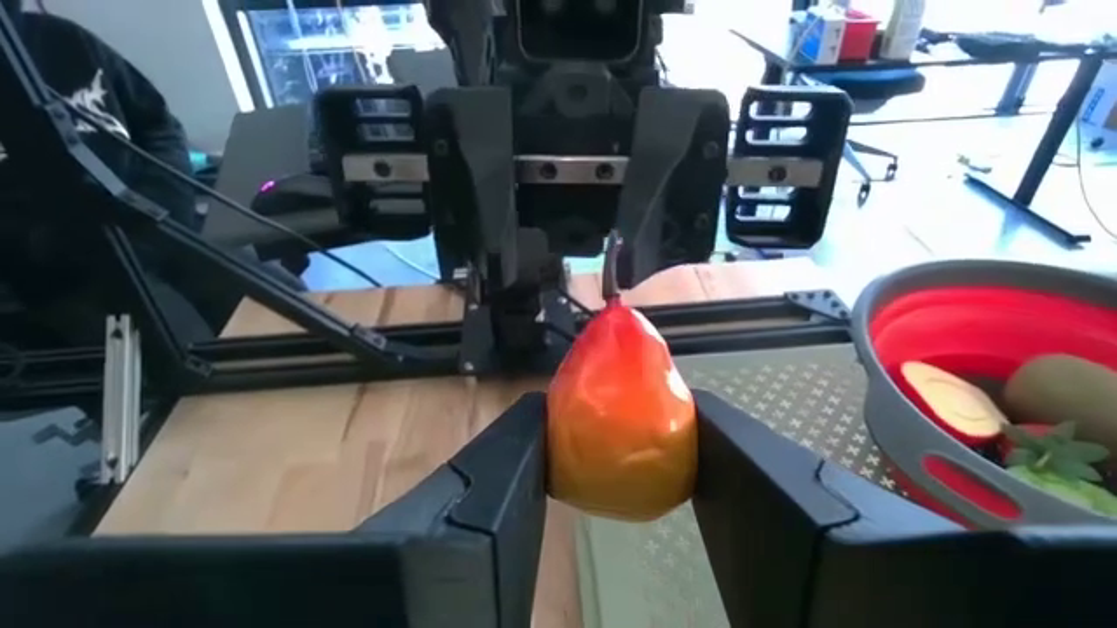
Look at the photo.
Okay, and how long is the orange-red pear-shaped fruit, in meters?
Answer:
0.039 m
